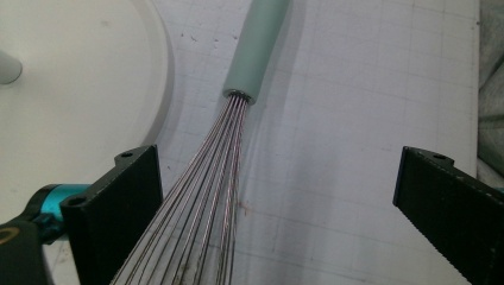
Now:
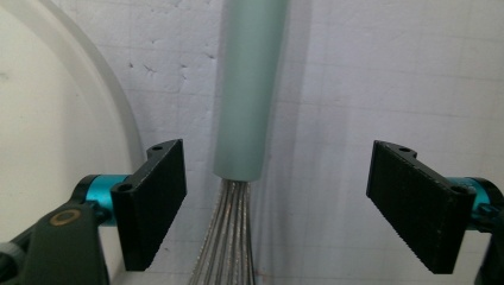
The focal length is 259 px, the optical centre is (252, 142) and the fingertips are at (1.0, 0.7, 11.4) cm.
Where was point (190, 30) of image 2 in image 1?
[225, 21]
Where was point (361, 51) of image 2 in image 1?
[337, 47]
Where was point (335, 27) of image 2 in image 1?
[319, 32]
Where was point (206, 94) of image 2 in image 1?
[227, 58]
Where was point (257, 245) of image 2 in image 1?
[244, 178]
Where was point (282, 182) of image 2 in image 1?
[272, 127]
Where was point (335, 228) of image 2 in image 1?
[314, 174]
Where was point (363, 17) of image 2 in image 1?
[338, 28]
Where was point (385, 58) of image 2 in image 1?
[354, 54]
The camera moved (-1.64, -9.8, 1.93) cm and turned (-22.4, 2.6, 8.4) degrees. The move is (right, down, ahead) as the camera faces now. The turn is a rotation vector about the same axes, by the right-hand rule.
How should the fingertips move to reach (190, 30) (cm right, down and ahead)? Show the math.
Match in image 1: (225, 21)
Lens distortion: small
With the camera's turn undone = (225, 21) rotated by (22.4, -2.6, -8.4) degrees = (169, -132)
Disparity in y = -132 - 30 = -162 px
Pixels from centre = -132 - 142 = -274 px
Depth = (focal length · move down - pixels from centre · move ahead) / disparity = (259 · (-9.8) - (-274) · 1.93) / (-162) = (-2538.2 - (-528.82)) / (-162) = -2009.38 / (-162) = 12.4 cm
Right of the camera = (x - centre x) · depth / focal length = (190 - 252) · 12.4 / 259 = -3.0 cm
Down from the camera = (y - centre y) · depth / focal length = (30 - 142) · 12.4 / 259 = -5.4 cm
Offset = (right, down, depth) - fingertips = (-3.0, -5.4, 12.4) - (1.0, 0.7, 11.4) = (-4.0, -6.1, 1.0) cm
Between the fingers? no
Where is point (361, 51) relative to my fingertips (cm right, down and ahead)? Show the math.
Match in image 1: (337, 47)
Lens distortion: small
With the camera's turn undone = (337, 47) rotated by (22.4, -2.6, -8.4) degrees = (319, -108)
Disparity in y = -108 - 51 = -159 px
Pixels from centre = -108 - 142 = -250 px
Depth = (focal length · move down - pixels from centre · move ahead) / disparity = (259 · (-9.8) - (-250) · 1.93) / (-159) = (-2538.2 - (-482.5)) / (-159) = -2055.7 / (-159) = 12.9 cm
Right of the camera = (x - centre x) · depth / focal length = (361 - 252) · 12.9 / 259 = 5.4 cm
Down from the camera = (y - centre y) · depth / focal length = (51 - 142) · 12.9 / 259 = -4.5 cm
Offset = (right, down, depth) - fingertips = (5.4, -4.5, 12.9) - (1.0, 0.7, 11.4) = (4.4, -5.2, 1.5) cm
Between the fingers? no
